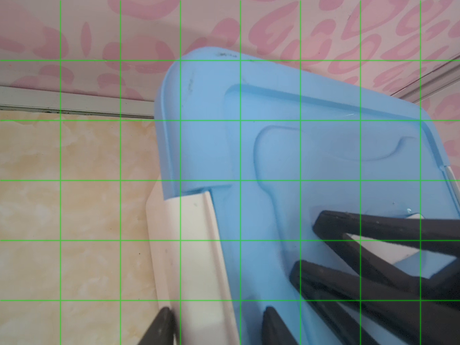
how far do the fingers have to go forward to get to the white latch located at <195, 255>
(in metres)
Around 0.006m
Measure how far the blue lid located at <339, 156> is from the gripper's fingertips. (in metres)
Around 0.132m
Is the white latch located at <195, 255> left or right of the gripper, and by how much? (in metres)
Left by 0.007m
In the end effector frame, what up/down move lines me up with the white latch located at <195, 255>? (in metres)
Up by 0.028m
